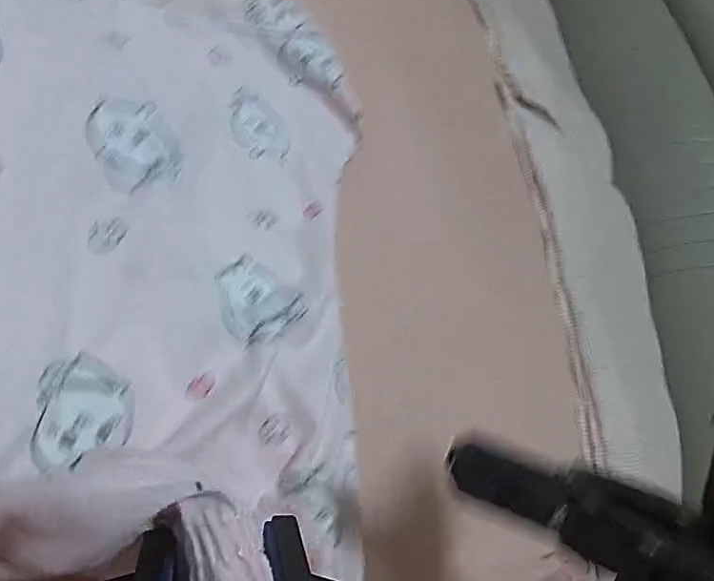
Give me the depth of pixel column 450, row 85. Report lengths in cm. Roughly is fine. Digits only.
63
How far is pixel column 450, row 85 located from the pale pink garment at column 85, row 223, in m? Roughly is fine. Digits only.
0.52
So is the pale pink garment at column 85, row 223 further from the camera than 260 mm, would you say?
nope
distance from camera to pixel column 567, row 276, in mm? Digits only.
761
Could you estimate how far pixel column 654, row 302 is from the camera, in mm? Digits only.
1089
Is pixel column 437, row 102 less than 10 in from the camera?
nope
